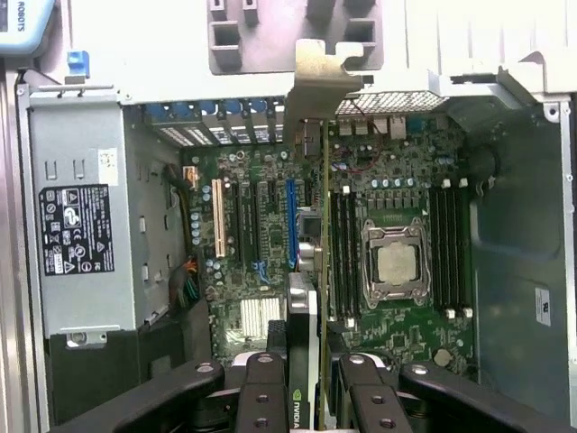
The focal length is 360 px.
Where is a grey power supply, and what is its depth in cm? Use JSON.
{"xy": [81, 235], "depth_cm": 25.4}
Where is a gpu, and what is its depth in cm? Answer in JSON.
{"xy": [305, 316], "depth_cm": 12.9}
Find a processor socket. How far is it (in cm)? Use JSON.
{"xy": [394, 261], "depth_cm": 40.3}
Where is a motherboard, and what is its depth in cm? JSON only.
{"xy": [261, 226], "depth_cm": 40.4}
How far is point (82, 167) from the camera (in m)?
0.254
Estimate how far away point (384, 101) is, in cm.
32.9
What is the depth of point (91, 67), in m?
0.267
